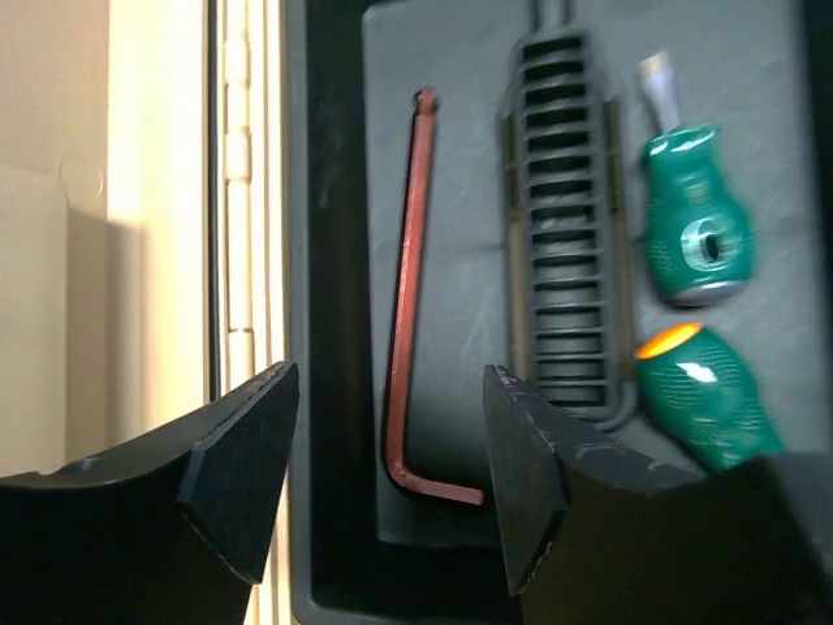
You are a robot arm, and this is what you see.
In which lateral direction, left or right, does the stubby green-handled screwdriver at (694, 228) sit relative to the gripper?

Going by the photo, right.

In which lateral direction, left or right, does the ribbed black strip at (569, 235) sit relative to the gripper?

Going by the photo, right.

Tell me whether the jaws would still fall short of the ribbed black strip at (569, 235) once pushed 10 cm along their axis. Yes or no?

No.

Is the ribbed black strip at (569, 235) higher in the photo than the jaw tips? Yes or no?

Yes.

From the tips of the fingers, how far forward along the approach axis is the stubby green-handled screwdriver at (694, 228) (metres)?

Around 0.048 m to go.

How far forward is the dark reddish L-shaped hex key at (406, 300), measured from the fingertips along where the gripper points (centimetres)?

About 6.6 cm, forward only.

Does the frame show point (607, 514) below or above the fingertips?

Point (607, 514) appears below the fingertips in the frame.

